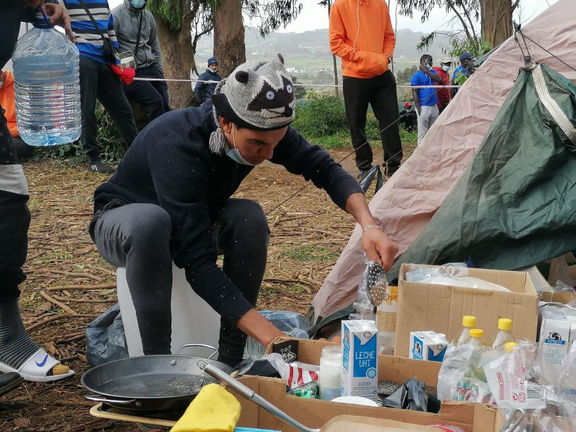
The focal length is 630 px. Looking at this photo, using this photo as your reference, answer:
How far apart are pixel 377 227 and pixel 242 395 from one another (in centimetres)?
104

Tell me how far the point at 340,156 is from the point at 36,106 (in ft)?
14.8

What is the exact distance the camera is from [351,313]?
7.64 feet

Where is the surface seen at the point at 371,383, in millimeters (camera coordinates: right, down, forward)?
(203, 409, 1531)

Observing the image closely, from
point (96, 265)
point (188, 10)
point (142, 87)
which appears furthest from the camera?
point (188, 10)

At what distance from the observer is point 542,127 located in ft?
7.87

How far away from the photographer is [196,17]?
46.1 ft

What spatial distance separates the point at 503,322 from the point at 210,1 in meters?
9.67

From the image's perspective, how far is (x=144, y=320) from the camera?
199cm

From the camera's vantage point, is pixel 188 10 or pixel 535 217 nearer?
pixel 535 217

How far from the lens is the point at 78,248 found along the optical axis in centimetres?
421

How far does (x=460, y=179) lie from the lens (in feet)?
8.23

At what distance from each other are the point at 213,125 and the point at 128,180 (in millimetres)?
430

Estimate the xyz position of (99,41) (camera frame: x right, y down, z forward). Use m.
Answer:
(-1.75, -1.61, 5.82)

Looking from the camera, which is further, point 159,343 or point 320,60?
point 320,60

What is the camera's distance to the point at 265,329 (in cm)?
175

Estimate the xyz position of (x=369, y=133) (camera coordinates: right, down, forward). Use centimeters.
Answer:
(151, -152, 1164)

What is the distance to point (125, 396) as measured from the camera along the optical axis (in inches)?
55.9

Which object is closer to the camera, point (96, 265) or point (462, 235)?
point (462, 235)

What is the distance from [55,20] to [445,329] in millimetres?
1872

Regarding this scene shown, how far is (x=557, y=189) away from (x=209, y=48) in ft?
110

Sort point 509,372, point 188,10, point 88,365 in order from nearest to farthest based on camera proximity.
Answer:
point 509,372, point 88,365, point 188,10

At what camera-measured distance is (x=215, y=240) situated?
2270 millimetres
